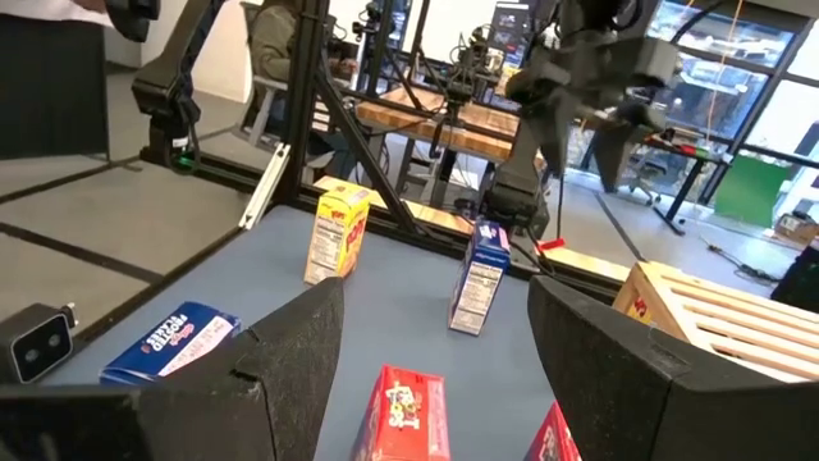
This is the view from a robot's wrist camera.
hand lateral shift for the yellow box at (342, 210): Left: 8.5 cm
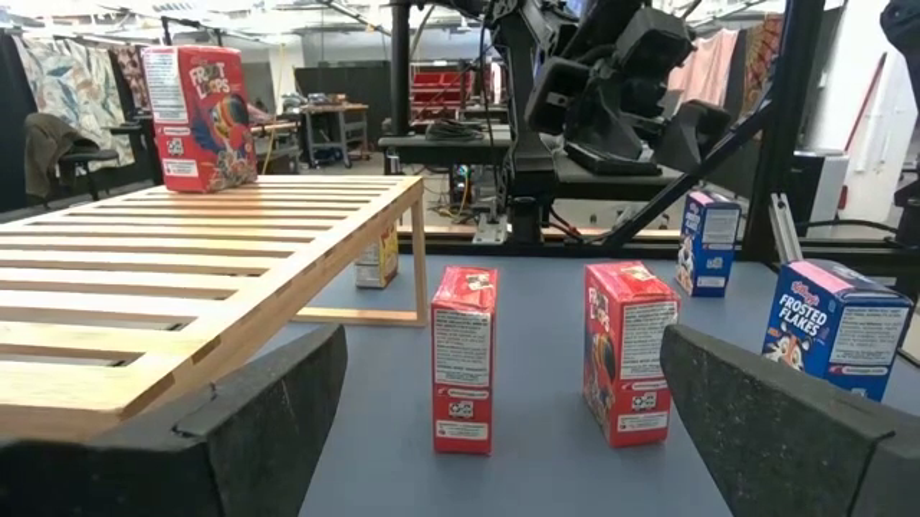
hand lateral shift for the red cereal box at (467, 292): Left: 0.8 cm
